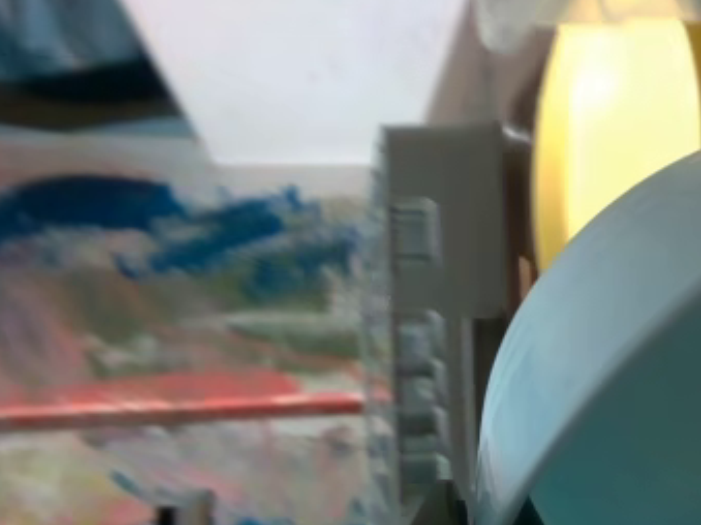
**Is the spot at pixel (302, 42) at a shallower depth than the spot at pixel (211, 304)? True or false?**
True

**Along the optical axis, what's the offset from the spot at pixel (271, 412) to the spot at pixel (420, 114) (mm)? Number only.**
-188

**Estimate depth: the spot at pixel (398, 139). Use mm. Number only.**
577

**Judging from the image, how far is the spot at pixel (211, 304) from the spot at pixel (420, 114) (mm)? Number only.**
506

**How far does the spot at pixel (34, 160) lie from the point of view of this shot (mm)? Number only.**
1262

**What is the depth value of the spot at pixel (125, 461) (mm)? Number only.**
1188

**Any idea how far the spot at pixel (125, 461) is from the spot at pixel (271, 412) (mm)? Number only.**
250

